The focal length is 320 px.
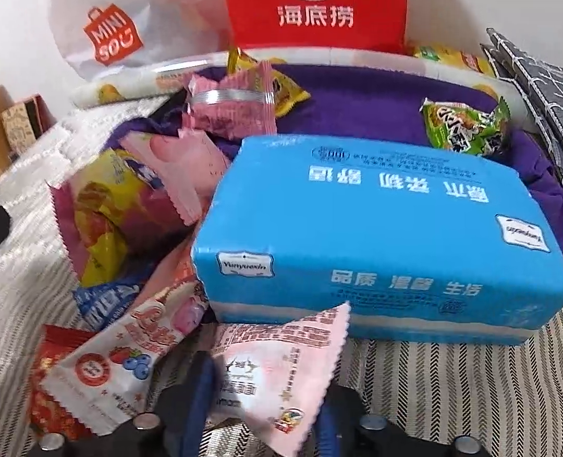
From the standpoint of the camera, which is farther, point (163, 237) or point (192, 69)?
point (192, 69)

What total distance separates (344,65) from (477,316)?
1.013 ft

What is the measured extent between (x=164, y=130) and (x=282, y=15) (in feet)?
0.783

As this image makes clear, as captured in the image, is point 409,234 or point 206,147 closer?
point 409,234

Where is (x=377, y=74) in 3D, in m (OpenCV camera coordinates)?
(0.107, -0.175, 0.320)

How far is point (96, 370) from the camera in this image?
0.091 metres

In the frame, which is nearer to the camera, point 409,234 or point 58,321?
point 409,234

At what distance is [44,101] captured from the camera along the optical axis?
619 mm

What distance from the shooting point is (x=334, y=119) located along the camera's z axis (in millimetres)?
292

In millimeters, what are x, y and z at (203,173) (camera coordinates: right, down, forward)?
(-38, -28, 154)

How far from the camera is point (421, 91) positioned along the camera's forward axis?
12.16 inches

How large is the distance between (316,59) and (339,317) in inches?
12.72

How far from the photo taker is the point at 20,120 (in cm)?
59.7

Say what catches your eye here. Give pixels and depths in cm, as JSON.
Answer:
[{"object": "blue tissue pack", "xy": [384, 222], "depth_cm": 11.1}, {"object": "white berry packet", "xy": [117, 363], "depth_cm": 9.8}, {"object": "pale pink snack packet", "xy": [280, 368], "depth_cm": 9.9}]

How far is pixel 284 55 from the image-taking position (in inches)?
13.40

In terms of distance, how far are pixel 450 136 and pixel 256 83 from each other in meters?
0.156

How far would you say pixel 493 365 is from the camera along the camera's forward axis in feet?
0.409

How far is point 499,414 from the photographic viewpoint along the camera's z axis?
0.104m
